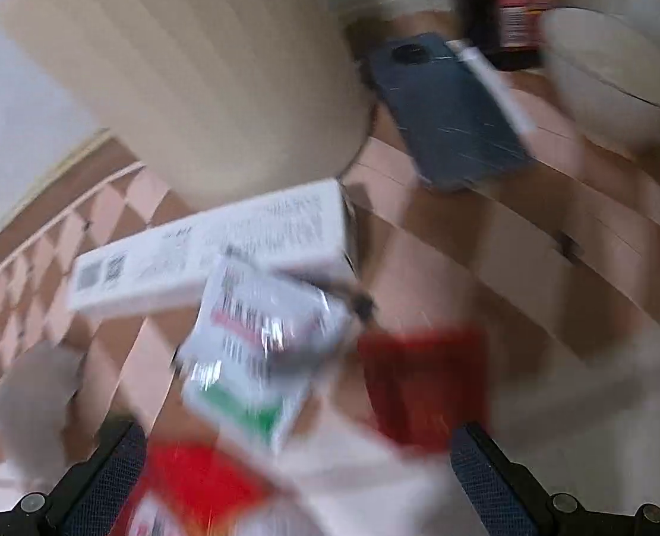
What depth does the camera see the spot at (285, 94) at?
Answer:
160mm
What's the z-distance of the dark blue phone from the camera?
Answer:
207mm
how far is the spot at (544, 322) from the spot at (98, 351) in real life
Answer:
297mm
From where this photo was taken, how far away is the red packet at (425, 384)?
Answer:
158mm
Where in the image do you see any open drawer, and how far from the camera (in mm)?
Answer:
not in view
